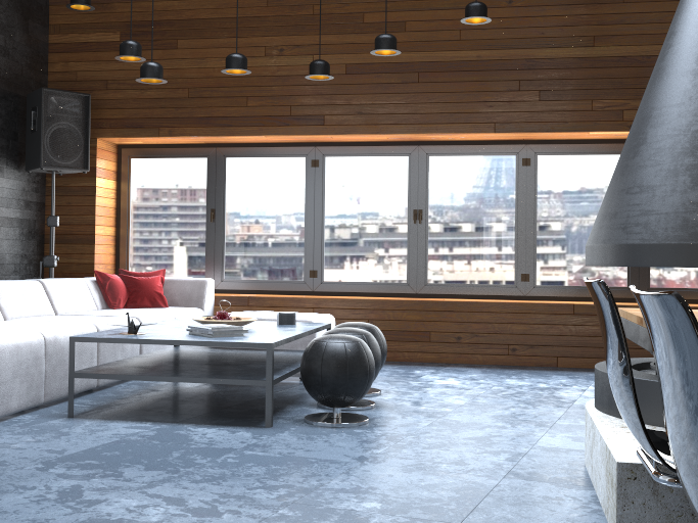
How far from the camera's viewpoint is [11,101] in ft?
25.4

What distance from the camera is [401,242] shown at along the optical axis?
827 cm

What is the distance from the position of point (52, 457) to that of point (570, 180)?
549 cm

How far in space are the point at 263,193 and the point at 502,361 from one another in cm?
269

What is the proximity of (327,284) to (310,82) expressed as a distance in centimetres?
185

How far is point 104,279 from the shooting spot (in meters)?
7.38

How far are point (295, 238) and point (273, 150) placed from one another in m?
0.85

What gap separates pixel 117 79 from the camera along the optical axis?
8238mm

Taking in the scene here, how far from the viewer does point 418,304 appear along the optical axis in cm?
777

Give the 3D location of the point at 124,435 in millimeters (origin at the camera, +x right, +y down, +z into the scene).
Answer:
(-1081, 837, 4352)

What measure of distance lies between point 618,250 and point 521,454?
109 cm

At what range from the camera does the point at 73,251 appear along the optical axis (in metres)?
8.31

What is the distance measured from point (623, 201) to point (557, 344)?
13.5 feet

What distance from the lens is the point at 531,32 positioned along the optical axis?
7618 millimetres

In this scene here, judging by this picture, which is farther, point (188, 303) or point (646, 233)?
point (188, 303)

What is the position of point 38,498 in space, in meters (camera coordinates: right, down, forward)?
(-1.10, 0.84, 3.19)

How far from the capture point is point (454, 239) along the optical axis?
26.9ft

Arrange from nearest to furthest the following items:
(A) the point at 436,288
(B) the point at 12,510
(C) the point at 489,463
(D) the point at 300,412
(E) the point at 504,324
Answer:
(B) the point at 12,510, (C) the point at 489,463, (D) the point at 300,412, (E) the point at 504,324, (A) the point at 436,288

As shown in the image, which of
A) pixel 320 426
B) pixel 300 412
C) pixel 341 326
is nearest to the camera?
pixel 320 426

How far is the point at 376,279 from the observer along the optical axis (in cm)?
831

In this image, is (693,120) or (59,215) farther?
(59,215)

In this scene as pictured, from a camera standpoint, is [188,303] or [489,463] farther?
[188,303]

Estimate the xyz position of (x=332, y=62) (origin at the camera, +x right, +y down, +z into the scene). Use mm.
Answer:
(-144, -1742, 7903)
